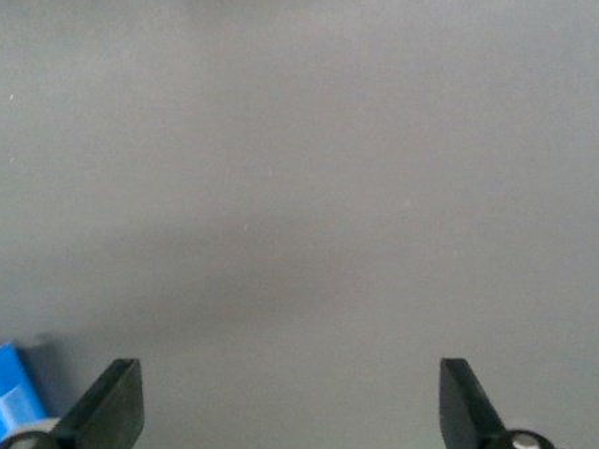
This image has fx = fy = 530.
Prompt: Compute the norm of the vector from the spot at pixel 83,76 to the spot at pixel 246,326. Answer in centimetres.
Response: Close to 34.3cm.

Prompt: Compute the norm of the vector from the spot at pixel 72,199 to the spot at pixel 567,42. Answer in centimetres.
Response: Close to 57.8cm.

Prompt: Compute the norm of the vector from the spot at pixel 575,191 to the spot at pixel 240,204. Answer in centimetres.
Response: Close to 38.9cm.

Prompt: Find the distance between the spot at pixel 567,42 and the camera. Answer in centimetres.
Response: 54.4cm or so.

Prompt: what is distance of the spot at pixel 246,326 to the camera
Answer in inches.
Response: 25.6in from the camera.

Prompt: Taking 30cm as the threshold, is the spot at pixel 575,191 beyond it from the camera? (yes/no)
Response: yes

